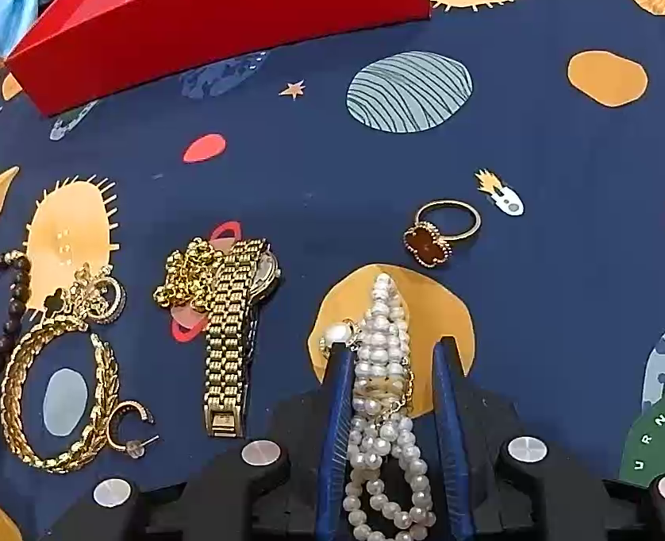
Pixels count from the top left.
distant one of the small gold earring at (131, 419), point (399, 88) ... point (399, 88)
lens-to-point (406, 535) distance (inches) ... 4.1
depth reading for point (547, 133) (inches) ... 6.1
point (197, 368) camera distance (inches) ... 5.8
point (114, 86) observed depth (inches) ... 9.6
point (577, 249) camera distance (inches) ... 5.1
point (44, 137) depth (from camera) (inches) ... 9.9
